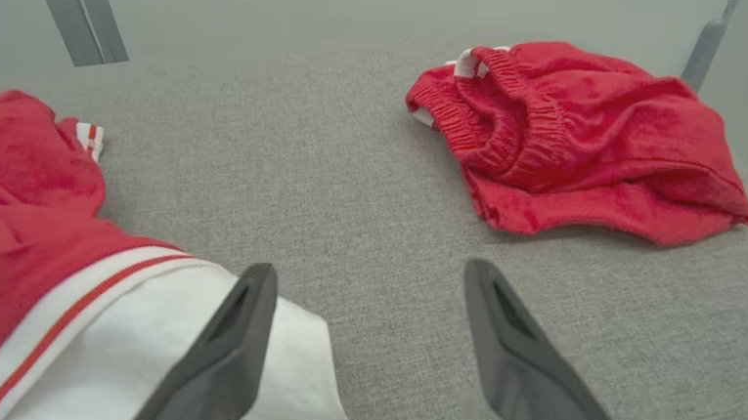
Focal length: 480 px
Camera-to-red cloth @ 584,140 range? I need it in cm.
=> Approx. 24.3 centimetres.
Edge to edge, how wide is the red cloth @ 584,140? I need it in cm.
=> Approx. 14.4 centimetres.
